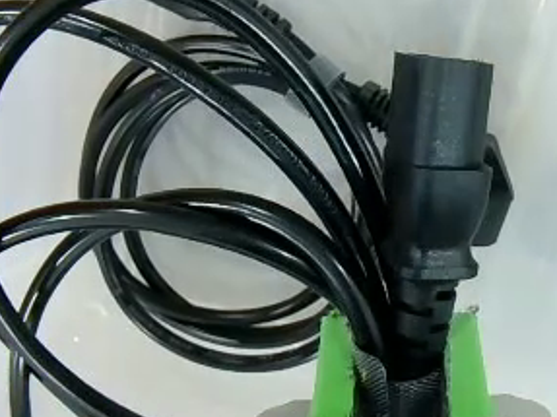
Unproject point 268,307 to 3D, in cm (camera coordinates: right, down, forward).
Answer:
(-0.4, 3.8, 27.1)

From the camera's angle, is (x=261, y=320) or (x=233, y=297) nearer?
(x=261, y=320)

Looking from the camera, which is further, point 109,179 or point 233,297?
point 233,297

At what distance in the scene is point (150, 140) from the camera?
0.260m

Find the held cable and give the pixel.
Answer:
(134, 206)

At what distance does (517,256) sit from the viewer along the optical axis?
0.930 ft

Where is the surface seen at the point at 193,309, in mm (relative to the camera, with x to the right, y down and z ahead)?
(-34, 40, 276)

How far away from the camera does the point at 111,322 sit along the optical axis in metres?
0.298

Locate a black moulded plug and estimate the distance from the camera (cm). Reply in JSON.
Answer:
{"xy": [433, 156], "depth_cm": 12.4}

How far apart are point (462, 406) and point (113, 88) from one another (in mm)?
188

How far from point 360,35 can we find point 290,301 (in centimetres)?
10.4

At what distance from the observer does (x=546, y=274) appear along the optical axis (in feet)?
0.936

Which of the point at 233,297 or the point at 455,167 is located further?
the point at 233,297

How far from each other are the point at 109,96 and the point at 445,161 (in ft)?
0.551

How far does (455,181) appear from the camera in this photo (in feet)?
0.408

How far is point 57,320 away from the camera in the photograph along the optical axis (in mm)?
293

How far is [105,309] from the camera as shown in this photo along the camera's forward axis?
0.976ft

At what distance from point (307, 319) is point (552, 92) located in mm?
131

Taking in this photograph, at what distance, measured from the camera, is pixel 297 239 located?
0.139m
